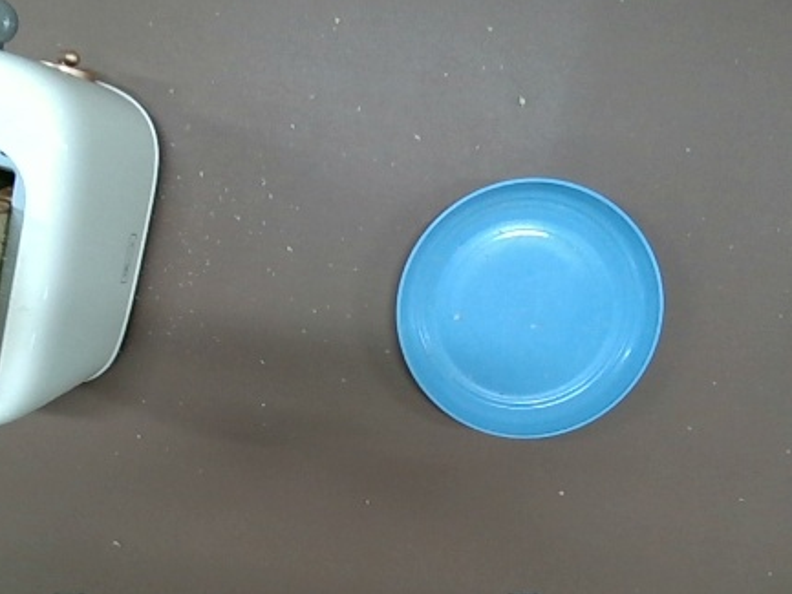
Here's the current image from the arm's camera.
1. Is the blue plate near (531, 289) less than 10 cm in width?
Nope.
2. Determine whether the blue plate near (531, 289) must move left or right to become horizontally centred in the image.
Left.
